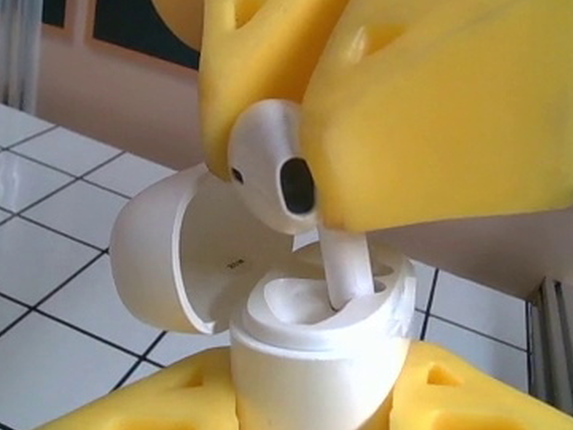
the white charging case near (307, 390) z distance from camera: 7.2 centimeters
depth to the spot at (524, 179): 7.4 centimeters
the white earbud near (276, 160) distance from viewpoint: 6.7 centimeters
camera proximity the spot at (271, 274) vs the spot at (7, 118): the spot at (271, 274)
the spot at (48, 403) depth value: 43.8 centimeters
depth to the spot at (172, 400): 7.6 centimeters
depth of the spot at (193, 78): 78.0 centimeters
